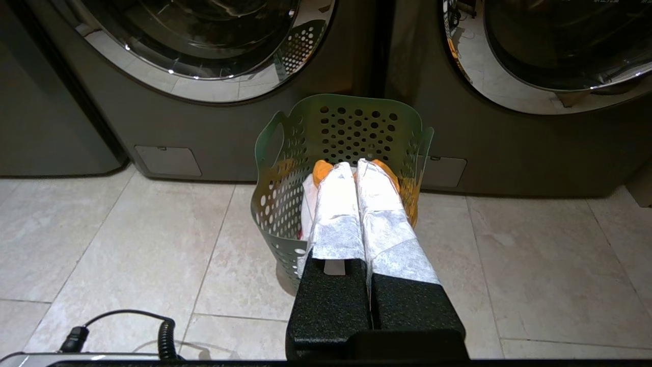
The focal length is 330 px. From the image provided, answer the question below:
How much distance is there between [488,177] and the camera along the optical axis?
0.858 meters

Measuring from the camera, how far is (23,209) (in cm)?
92.9

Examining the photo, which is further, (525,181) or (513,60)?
(525,181)

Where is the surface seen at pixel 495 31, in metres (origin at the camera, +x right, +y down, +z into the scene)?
(0.303, -0.269, 0.576)

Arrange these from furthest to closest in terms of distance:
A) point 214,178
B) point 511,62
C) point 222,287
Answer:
point 214,178 → point 222,287 → point 511,62

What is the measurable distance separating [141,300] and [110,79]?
502 mm

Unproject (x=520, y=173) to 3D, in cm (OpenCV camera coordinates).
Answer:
(50.2, -2.8, 83.6)

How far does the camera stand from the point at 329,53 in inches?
26.20

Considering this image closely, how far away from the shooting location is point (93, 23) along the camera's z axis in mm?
623

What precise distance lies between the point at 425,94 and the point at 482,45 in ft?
0.468

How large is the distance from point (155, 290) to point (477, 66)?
84.5cm

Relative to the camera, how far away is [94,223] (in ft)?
2.929

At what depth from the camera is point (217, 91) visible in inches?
28.57

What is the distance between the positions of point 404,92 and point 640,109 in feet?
1.641

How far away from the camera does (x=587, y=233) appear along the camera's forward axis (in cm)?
84.4

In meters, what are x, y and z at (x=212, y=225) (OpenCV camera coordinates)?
(-0.301, 0.111, 0.881)

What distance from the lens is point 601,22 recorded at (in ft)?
1.895

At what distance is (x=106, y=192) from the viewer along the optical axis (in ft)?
3.158

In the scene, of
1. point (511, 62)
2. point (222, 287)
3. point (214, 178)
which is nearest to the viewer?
point (511, 62)

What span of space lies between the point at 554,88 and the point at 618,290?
501 millimetres

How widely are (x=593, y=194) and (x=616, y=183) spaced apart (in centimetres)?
5.9

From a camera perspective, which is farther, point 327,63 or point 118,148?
point 118,148

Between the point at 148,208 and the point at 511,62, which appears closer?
the point at 511,62
